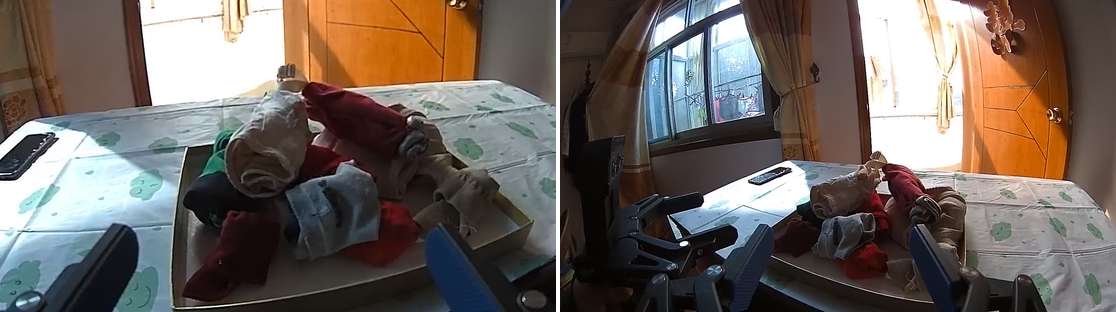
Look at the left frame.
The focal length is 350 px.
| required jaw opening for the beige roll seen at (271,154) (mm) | 66 |
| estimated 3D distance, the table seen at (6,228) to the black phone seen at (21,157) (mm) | 205 |
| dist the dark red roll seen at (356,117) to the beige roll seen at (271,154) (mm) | 118 |
